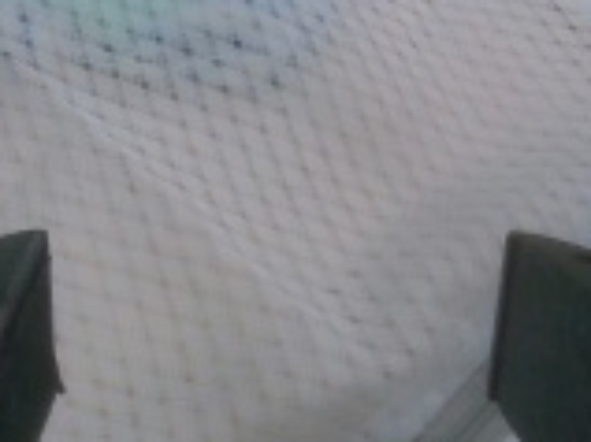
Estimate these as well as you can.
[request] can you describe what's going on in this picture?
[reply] it's a close-up of a pale, mesh-like material with a diamond grid pattern and a crease running diagonally across it. there's a blue-green tint near the top and a grey strip at the bottom right. two dark gripper fingers poke in from the left and right edges.
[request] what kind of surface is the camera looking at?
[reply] a whitish material with a net-like pattern
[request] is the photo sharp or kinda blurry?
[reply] it's pretty blurry and low-res, with soft, washed-out detail.
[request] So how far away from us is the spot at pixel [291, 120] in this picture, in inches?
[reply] 7.9 inches
